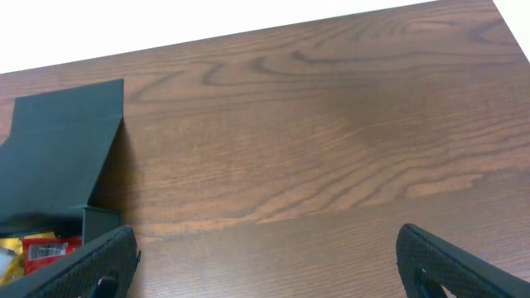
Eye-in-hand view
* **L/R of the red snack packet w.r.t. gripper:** left
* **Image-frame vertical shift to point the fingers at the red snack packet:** down
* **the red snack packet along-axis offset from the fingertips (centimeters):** 19.1
